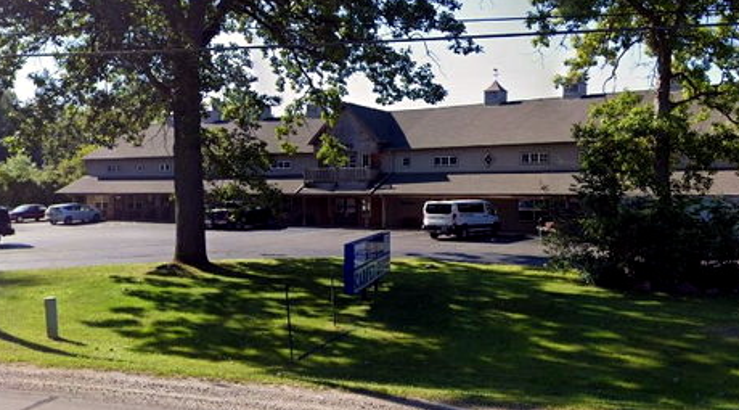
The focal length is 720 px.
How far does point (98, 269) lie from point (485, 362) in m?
14.9

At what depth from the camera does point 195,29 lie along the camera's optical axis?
20922 mm

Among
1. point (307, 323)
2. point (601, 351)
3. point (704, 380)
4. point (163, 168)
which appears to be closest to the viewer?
point (704, 380)

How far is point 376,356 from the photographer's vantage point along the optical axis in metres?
13.3

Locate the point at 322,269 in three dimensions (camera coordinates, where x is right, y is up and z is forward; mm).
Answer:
(-1567, -2109, 23604)

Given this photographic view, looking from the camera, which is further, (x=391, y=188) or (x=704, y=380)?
(x=391, y=188)

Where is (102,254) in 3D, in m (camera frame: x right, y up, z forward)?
(-10.89, -2.03, 29.03)

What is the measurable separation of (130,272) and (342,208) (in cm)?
2629

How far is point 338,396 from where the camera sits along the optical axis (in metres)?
7.63

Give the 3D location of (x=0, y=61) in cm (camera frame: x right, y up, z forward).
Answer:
(-1032, 400, 1990)

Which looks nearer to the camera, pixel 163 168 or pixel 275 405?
pixel 275 405

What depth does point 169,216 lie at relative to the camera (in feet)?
172

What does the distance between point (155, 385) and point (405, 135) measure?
136 feet

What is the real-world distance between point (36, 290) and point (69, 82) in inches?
237

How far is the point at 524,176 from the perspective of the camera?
42149mm

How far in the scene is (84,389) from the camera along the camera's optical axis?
756cm

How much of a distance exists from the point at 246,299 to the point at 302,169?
32.1 m

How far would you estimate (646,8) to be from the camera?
74.8 ft

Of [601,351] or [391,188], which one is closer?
[601,351]

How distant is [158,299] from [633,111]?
1537cm

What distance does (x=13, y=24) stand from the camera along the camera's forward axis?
60.2 feet

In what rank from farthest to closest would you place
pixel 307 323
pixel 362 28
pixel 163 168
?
pixel 163 168, pixel 362 28, pixel 307 323

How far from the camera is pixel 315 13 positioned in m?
22.7
